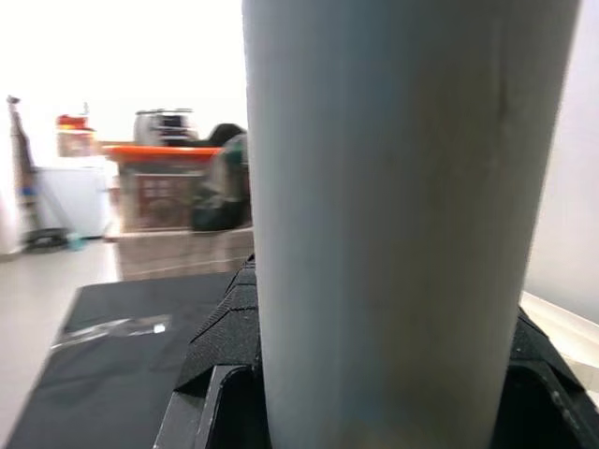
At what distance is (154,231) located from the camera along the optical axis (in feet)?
3.805

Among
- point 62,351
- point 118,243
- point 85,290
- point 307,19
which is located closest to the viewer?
point 307,19

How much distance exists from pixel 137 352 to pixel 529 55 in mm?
556

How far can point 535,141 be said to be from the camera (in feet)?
0.154

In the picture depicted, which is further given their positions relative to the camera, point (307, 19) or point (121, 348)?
point (121, 348)

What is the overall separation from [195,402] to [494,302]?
0.153ft

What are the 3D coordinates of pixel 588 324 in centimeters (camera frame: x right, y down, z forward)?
(44.7, 15.7, 57.3)

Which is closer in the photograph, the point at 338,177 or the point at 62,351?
the point at 338,177

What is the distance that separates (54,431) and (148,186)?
859 millimetres

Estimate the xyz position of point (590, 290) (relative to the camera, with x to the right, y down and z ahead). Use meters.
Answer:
(0.468, 0.109, 0.597)

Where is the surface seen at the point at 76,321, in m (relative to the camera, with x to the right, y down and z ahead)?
(-0.343, 0.155, 0.584)

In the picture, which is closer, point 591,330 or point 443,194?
point 443,194

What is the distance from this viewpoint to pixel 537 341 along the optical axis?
0.068 m

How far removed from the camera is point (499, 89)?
4.3 cm

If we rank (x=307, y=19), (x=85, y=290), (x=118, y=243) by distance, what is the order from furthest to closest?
(x=118, y=243) > (x=85, y=290) > (x=307, y=19)

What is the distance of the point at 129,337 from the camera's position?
0.541m

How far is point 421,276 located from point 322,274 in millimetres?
13

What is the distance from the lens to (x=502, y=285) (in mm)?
53

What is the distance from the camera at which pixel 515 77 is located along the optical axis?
4.3 centimetres

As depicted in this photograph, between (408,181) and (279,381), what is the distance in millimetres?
36

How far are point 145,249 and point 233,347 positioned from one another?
1.161 m

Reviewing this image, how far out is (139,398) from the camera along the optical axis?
0.418 meters

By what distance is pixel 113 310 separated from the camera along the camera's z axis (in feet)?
2.046
